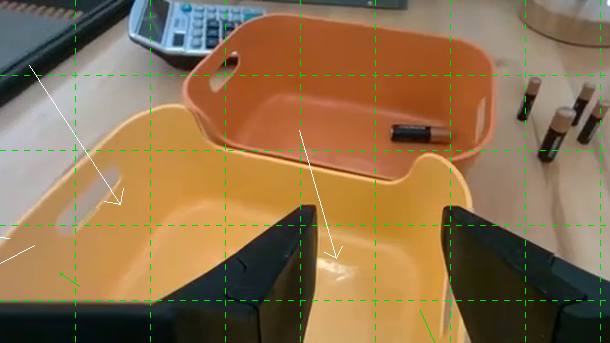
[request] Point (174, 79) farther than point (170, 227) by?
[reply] 14.4cm.
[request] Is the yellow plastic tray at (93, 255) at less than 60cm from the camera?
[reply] Yes.
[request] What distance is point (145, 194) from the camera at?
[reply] 27.7cm.
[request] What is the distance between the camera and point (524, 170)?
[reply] 32.0cm.
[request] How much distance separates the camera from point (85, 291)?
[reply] 24.7cm.
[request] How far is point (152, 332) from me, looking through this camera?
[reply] 3.7cm.
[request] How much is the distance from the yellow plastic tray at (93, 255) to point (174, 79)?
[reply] 23.8cm.
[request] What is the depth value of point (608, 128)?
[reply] 35.2cm.
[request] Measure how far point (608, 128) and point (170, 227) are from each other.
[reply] 39.1cm.
